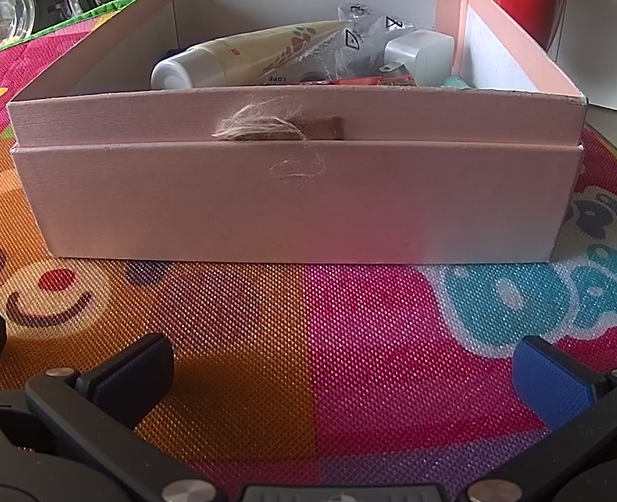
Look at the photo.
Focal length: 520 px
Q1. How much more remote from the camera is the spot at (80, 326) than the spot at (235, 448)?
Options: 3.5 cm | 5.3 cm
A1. 3.5 cm

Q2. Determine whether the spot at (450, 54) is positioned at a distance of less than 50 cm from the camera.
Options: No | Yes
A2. Yes

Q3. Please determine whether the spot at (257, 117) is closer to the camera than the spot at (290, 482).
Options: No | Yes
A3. No

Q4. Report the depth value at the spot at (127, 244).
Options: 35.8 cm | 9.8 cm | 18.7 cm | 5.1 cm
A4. 18.7 cm

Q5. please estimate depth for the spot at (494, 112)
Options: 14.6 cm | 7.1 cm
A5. 14.6 cm

